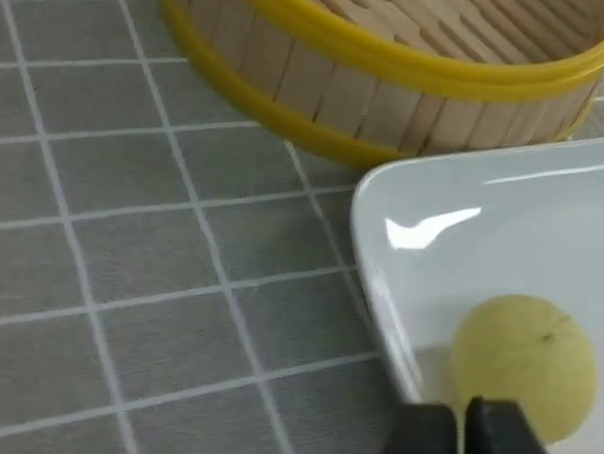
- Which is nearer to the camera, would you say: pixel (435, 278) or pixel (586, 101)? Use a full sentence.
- Comparing pixel (435, 278) with pixel (586, 101), the nearer to the camera is pixel (435, 278).
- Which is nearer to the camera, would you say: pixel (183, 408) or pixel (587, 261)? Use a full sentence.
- Comparing pixel (183, 408) with pixel (587, 261), the nearer to the camera is pixel (183, 408).
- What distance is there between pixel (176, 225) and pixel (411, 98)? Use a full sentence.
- A string stretched from pixel (176, 225) to pixel (411, 98) would measure 4.1 in.
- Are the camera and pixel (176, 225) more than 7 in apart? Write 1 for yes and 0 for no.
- 1
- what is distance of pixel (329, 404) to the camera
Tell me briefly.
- The depth of pixel (329, 404) is 14.5 in.
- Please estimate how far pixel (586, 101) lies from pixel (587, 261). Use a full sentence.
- In the real scene, pixel (586, 101) and pixel (587, 261) are separated by 3.2 in, point to point.
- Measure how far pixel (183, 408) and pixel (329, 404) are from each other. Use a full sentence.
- The vector from pixel (183, 408) to pixel (329, 404) has a length of 2.0 in.
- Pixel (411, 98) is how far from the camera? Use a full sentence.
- Seen from the camera, pixel (411, 98) lies at a depth of 16.0 in.
